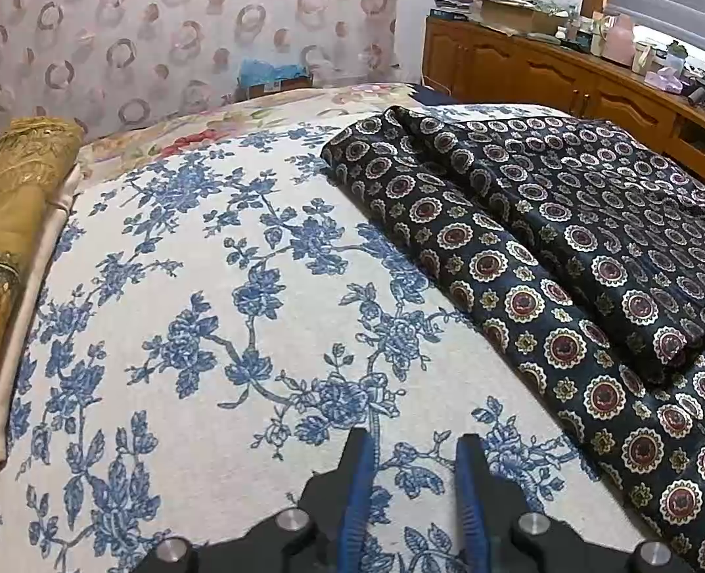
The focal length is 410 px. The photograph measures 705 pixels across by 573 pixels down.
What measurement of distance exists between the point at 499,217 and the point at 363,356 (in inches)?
4.13

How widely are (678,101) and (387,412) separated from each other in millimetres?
1445

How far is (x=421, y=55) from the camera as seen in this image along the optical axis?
2.05m

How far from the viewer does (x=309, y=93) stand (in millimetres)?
1343

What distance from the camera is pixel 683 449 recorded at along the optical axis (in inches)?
3.82

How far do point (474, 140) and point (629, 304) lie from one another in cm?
15.0

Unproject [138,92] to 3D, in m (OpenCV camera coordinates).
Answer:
(-1.052, -0.951, 1.580)

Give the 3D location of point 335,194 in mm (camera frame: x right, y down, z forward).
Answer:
(-11, -56, 245)

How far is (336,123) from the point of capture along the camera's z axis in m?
0.34

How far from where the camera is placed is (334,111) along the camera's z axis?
3.895ft

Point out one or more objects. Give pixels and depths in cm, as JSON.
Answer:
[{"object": "bed", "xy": [211, 314], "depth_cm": 17.3}]

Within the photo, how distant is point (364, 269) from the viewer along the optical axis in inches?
7.61

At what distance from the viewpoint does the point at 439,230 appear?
190 mm

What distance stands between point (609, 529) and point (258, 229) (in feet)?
0.71

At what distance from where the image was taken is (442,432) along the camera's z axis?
129 millimetres

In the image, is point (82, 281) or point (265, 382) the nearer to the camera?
point (265, 382)

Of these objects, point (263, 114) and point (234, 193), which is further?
point (263, 114)
